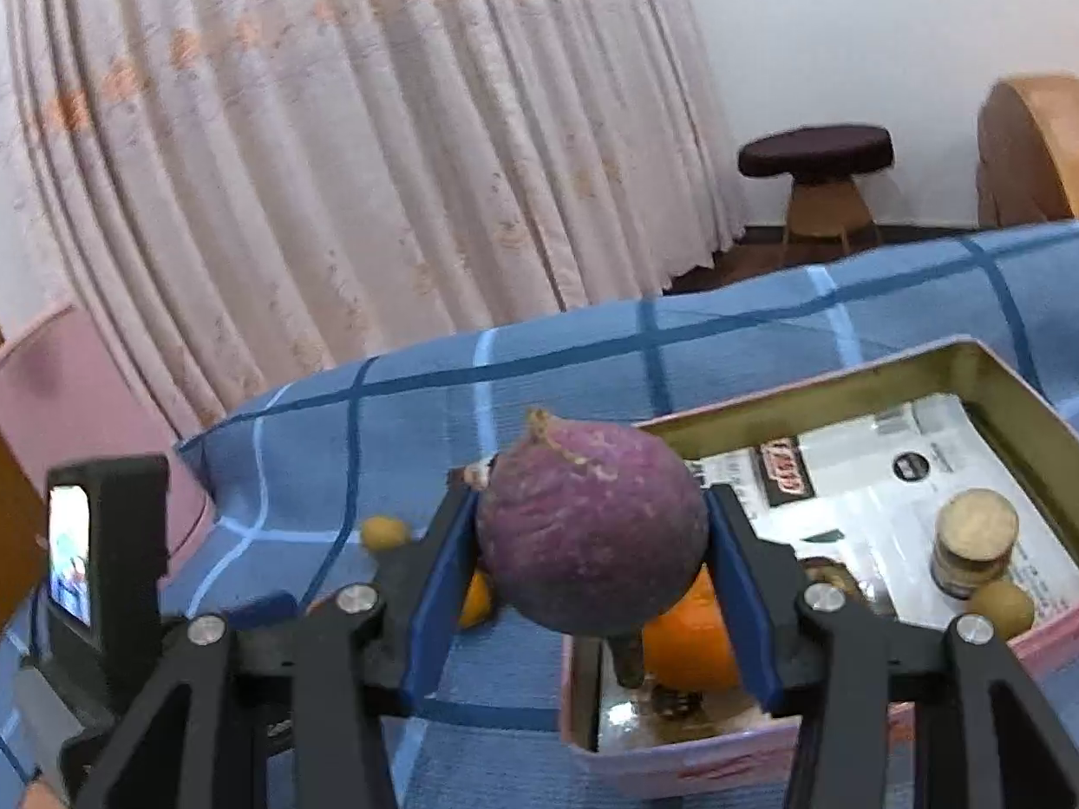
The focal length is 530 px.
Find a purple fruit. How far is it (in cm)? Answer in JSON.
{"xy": [591, 514], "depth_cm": 9.1}
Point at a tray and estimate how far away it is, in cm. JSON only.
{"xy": [744, 761], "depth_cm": 11.0}
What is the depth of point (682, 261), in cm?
216.1
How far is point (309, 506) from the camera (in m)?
0.33
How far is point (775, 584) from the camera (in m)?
0.08
